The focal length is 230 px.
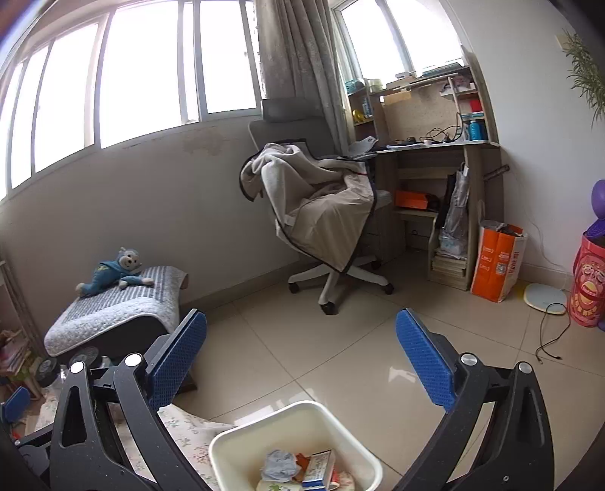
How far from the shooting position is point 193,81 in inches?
39.36

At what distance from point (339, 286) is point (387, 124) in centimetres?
117.1

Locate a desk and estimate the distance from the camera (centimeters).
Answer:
[435,147], 87.2 centimeters

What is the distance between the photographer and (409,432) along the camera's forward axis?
423mm

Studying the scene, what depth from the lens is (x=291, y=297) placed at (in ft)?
4.083

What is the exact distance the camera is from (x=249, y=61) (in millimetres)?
1127

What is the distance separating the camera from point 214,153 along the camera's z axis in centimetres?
113.7

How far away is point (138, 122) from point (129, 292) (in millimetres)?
930

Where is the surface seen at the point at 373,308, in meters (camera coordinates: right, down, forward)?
(0.324, 0.279, 1.013)

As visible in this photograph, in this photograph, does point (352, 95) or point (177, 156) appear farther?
point (352, 95)

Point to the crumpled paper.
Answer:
(280, 465)

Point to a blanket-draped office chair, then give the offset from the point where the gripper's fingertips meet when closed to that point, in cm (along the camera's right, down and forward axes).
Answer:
(321,212), offset (6.8, -16.6, 71.9)

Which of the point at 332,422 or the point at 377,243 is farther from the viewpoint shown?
the point at 377,243

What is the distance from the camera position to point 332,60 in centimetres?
112.2

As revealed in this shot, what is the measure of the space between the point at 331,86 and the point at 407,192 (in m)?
0.815

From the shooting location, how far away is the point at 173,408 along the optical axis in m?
0.357

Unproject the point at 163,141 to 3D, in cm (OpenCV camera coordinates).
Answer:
(-72.9, -55.4, 97.7)

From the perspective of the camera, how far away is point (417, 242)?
1.521m

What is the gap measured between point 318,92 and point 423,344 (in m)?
1.541

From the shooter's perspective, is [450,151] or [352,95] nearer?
[450,151]

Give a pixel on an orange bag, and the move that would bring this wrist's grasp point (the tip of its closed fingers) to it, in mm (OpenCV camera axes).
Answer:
(495, 261), offset (818, 22, 611)

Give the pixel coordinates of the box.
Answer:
(320, 468)
